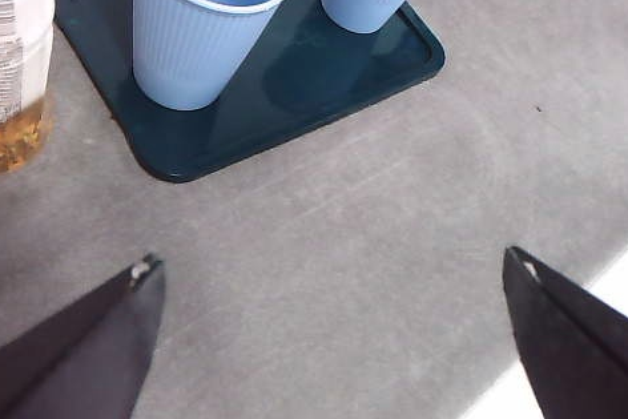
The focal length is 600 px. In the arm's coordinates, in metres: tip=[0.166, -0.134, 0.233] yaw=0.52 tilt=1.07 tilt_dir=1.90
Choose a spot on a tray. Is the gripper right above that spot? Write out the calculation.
Tray: pixel (309, 72)
Going straight down, the gripper lands: below the image
Error right in the image ≈ 0.048 m
Error up in the image ≈ 0.250 m
Image right, in the arm's axes = (cos(yaw), sin(yaw)) = (cos(0.52), sin(0.52)) = (0.868, 0.497)
Image up, in the arm's axes = (-sin(yaw), cos(yaw)) = (-0.497, 0.868)
Move = error right × image right + error up × image up = 0.048 × (0.868, 0.497) + 0.250 × (-0.497, 0.868) = (-0.083, 0.241) m
Goal = tip + move = (0.166, -0.134) + (-0.083, 0.241) = (0.083, 0.107) m
Distance to move = √((-0.083)² + 0.241²) = 0.255 m
Lined up (within 0.02 m)? 0.255 ≥ 0.02, so no
